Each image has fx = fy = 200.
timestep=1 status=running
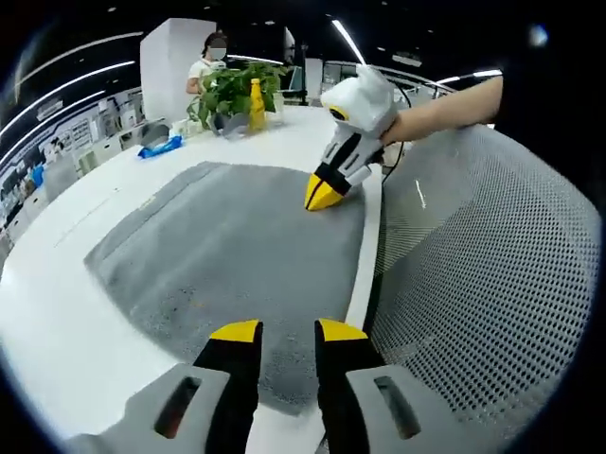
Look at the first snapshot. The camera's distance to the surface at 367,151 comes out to 217mm.
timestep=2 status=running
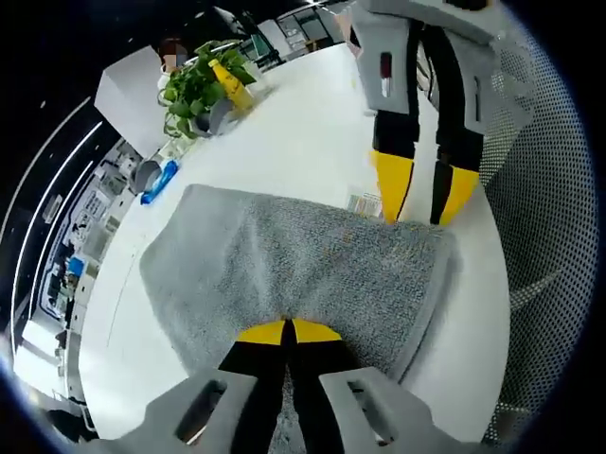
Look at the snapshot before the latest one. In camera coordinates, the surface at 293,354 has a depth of 134mm.
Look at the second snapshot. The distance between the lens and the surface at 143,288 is 255mm.
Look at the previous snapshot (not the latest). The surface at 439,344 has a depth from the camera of 92mm.
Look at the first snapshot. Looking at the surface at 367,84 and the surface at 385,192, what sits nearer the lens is the surface at 367,84.
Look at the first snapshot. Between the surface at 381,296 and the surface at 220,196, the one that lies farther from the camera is the surface at 220,196.
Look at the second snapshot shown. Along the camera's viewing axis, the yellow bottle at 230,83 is 454mm out.
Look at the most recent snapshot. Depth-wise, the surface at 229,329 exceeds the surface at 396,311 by 37mm.
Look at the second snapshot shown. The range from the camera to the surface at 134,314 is 232mm.
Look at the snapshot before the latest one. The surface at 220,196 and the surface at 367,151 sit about 229mm from each other.
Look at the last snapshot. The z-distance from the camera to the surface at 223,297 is 152mm.
